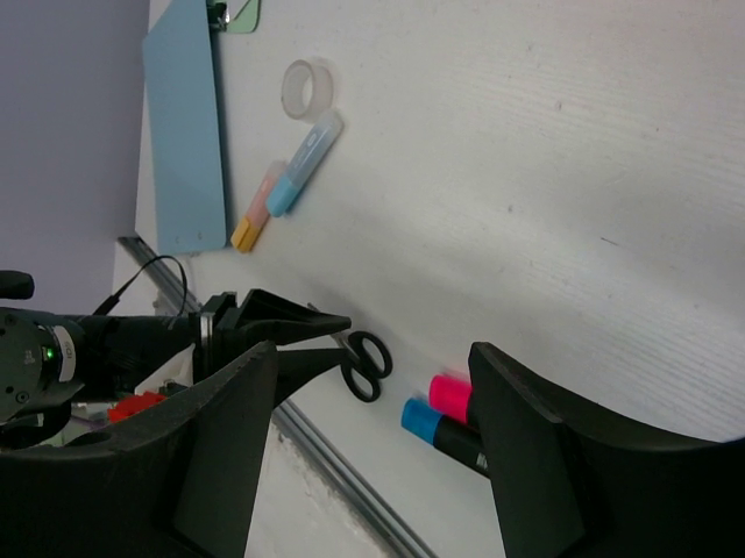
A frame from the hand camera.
<question>Suppose a gust pushed the blue pen located at (330, 124) rightward in the camera's view. Would that bring it nearer to the pink highlighter located at (451, 392) side to side?</question>
<answer>Yes</answer>
<question>If this image loads line by line from the top down, which of the pink highlighter located at (451, 392) or the blue pen located at (330, 124) appears on screen first?</question>
<answer>The blue pen</answer>
<question>Wiping the photo from its right edge toward its left edge, which gets reached sooner, the blue pen located at (330, 124) or the pink highlighter located at (451, 392)?</question>
<answer>The pink highlighter</answer>
